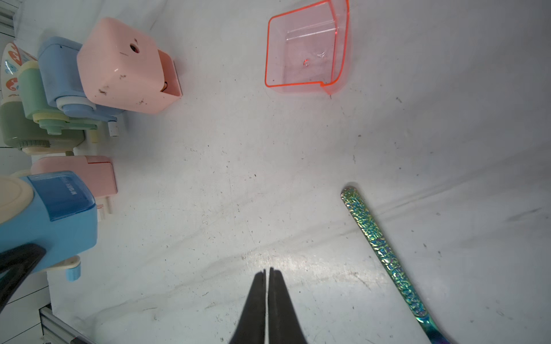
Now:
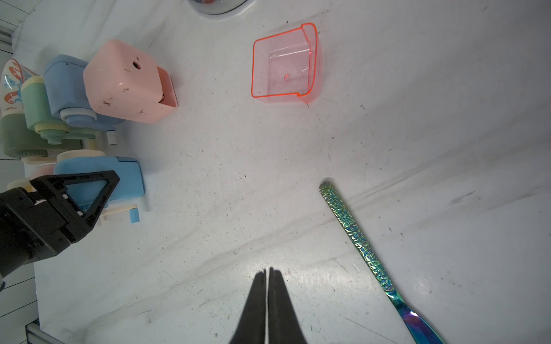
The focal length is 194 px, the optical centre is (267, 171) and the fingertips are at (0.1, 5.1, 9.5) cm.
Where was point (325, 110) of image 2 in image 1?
[351, 102]
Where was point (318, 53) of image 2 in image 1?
[348, 34]
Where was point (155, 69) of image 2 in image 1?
[156, 52]
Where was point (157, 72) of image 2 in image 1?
[158, 56]
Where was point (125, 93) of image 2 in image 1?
[122, 81]
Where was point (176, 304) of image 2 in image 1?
[181, 305]
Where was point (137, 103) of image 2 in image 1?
[136, 92]
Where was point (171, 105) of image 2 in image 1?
[174, 95]
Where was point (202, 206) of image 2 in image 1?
[208, 206]
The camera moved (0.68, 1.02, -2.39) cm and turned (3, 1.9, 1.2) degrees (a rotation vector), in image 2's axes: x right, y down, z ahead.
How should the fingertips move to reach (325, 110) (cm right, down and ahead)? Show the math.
Same point in image 1: (351, 102)
Lens distortion: small
With the camera's turn undone = (351, 102) rotated by (-3, -1.9, -1.2) degrees = (341, 112)
Disparity in x = 341 - 325 = 16 px
Pixels from centre = 341 - 267 = 74 px
Depth = (focal length · move right - pixels from centre · move ahead) / disparity = (194 · 0.68 - 74 · (-2.39)) / 16 = (131.92 - (-176.86)) / 16 = 308.78 / 16 = 19.3 cm
Right of the camera ≈ 5.8 cm
Down from the camera ≈ -5.8 cm
From the fingertips = (right, down, depth) - fingertips = (5.8, -5.8, 19.3) - (0.1, 5.1, 9.5) = (5.7, -10.9, 9.8) cm
If I closed now, would that point be between the fingertips? no
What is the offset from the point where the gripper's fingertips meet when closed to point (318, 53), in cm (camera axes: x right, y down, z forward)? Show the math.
Same point in image 1: (348, 34)
Lens distortion: small, but non-square pixels can throw off triangulation
Depth by eye ≈ 18.9 cm
Right of the camera ≈ 5.0 cm
Down from the camera ≈ -10.8 cm
From the fingertips = (right, down, depth) - fingertips = (5.0, -10.8, 18.9) - (0.1, 5.1, 9.5) = (4.9, -15.9, 9.4) cm
If I closed now, would that point be between the fingertips? no
